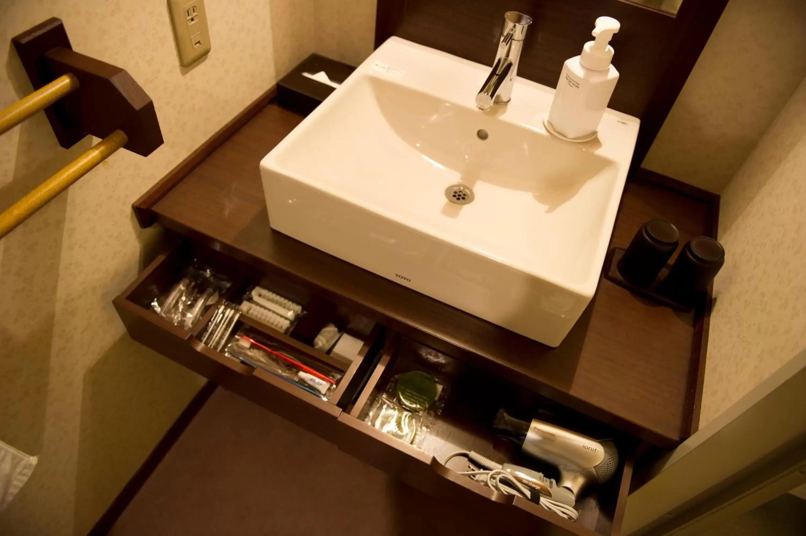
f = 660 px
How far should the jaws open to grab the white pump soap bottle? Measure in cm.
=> The white pump soap bottle measures 8 centimetres across.
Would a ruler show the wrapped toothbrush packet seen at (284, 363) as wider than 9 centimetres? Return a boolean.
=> False
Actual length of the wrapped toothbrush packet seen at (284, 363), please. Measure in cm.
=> Measured end to end, the wrapped toothbrush packet seen at (284, 363) is approximately 18 centimetres.
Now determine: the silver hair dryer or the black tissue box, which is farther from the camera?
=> Of the silver hair dryer and the black tissue box, the one farther from the camera is the black tissue box.
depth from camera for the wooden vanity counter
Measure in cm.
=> The distance from the camera to the wooden vanity counter comes out to 90 centimetres.
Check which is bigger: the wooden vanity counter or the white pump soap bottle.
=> If the wooden vanity counter and the white pump soap bottle were placed side by side, the bigger would be the wooden vanity counter.
